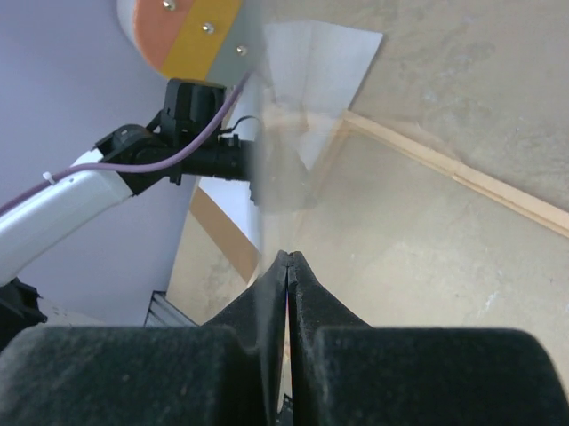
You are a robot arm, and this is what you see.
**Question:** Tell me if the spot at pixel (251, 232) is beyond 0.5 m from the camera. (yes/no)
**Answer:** Yes.

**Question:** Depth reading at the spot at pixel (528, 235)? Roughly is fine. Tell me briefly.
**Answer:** That's 0.39 m.

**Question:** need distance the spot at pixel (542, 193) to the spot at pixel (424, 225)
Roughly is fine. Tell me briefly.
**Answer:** roughly 0.13 m

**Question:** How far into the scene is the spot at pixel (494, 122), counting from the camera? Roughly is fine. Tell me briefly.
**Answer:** Roughly 0.43 m from the viewpoint.

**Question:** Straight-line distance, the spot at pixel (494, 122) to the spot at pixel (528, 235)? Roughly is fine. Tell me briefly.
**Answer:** About 0.13 m.

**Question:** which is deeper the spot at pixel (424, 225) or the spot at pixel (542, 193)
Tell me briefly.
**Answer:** The more distant is the spot at pixel (424, 225).

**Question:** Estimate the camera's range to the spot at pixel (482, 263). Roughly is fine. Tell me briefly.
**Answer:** About 0.41 m from the camera.

